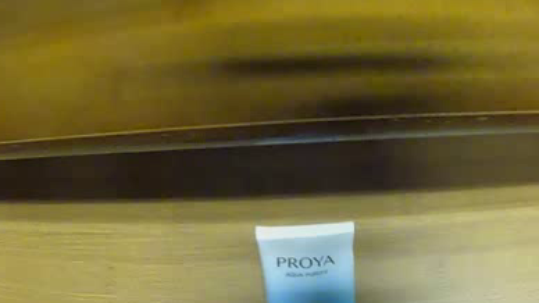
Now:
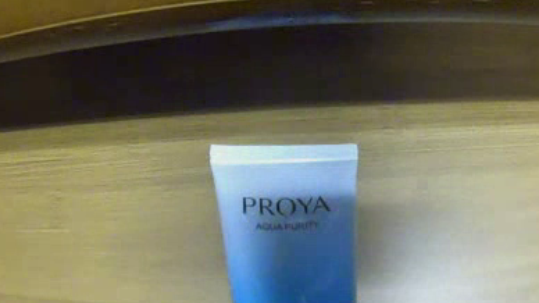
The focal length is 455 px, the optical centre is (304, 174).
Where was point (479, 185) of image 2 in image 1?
[490, 261]
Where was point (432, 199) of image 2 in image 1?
[447, 276]
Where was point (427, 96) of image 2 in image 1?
[443, 183]
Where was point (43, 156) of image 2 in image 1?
[96, 228]
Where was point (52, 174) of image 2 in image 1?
[103, 245]
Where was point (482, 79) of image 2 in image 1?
[493, 166]
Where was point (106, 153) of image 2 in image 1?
[155, 230]
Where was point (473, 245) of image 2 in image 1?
out of view
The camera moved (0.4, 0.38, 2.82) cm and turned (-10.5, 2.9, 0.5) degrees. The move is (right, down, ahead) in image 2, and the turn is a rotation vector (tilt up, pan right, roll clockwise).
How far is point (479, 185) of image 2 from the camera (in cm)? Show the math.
In image 1: (490, 261)
Lens distortion: too large to triangulate
Estimated depth: about 19.6 cm
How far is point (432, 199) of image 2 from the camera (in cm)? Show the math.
In image 1: (447, 276)
Lens distortion: too large to triangulate
Estimated depth: about 19.6 cm
